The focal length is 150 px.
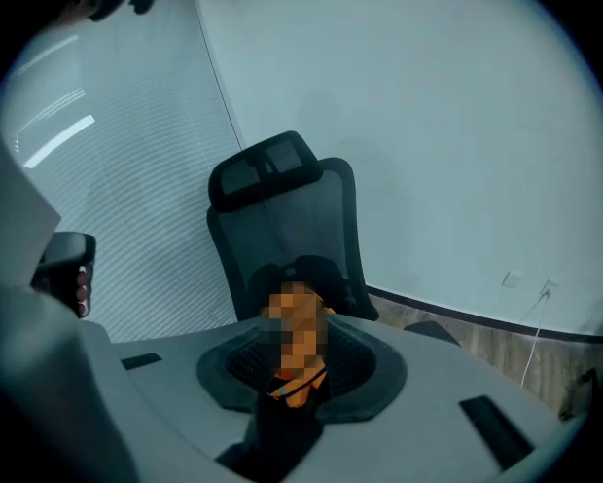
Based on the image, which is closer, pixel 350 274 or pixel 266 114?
pixel 350 274

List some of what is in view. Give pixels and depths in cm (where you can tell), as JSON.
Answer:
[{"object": "chair", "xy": [286, 217], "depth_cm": 44.5}, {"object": "bag", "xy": [296, 385]}]

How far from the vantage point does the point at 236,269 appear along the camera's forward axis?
1.595ft

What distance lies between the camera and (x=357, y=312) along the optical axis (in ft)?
1.335

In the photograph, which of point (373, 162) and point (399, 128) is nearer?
point (399, 128)

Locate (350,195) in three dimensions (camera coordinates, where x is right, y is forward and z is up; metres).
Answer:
(0.144, 0.407, 0.136)

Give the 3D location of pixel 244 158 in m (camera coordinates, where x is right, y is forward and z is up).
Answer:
(-0.183, 0.419, 0.266)

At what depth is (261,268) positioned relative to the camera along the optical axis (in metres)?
0.467

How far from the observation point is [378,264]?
2.484 ft

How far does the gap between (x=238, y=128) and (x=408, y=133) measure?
664 millimetres

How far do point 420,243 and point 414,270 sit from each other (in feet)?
0.556

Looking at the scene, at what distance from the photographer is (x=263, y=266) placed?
466mm

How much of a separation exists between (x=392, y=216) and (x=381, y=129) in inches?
13.63

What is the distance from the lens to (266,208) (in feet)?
1.489

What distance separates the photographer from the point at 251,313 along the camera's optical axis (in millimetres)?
457

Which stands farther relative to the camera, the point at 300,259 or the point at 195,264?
the point at 195,264

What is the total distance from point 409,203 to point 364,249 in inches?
13.17

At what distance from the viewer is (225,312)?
1.987ft
